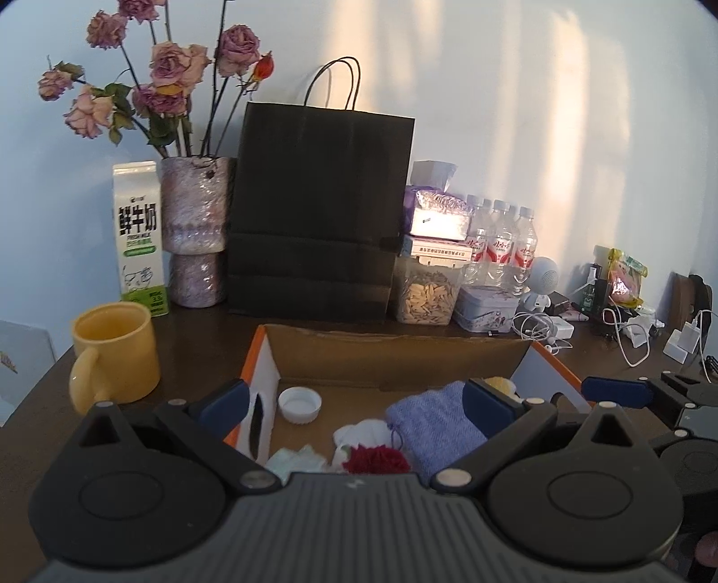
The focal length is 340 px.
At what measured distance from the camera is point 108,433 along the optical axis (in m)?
0.072

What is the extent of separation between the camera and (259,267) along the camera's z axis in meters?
0.494

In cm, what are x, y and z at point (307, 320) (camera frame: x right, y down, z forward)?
(-8.0, 3.3, 52.8)

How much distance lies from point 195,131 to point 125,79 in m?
0.229

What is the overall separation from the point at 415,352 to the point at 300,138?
334 mm

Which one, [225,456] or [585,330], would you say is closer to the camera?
[225,456]

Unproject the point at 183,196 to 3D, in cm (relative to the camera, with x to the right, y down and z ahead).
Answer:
(-25.3, -15.1, 42.5)

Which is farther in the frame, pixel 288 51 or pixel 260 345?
pixel 288 51

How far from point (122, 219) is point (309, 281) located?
300 millimetres

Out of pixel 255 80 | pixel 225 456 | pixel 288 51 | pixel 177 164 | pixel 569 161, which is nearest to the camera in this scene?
pixel 225 456

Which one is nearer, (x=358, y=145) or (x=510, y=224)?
(x=358, y=145)

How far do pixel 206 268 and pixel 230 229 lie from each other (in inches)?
3.07

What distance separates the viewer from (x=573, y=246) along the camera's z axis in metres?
0.688

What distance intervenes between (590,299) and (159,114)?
3.177ft

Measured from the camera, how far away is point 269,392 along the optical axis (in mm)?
310

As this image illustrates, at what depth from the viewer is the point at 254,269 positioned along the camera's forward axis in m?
0.494

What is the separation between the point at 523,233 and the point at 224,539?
0.692 m

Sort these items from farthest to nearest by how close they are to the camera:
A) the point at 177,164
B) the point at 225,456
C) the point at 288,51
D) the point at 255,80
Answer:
the point at 288,51 > the point at 177,164 > the point at 255,80 > the point at 225,456

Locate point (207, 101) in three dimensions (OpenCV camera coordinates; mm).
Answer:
(-252, -334, 452)

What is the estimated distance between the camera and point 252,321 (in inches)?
19.51

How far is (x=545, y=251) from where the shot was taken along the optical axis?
0.681 metres

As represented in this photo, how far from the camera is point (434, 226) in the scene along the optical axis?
483 mm

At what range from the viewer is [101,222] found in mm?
522
